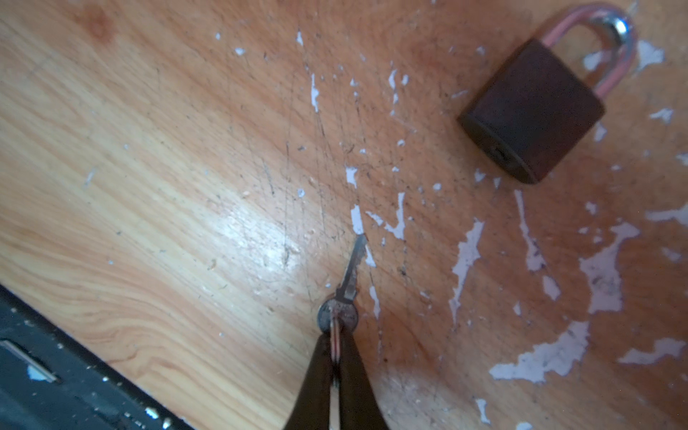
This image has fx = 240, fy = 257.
Estimate the distance from the camera to the spot at pixel (75, 101). Answer in m.
0.098 m
Check whether the distance from the camera to the spot at pixel (103, 360) is below 0.05 m.
no
How much is the distance from the spot at pixel (443, 78) to the spot at pixel (75, 101)? Answer in m.
0.146 m
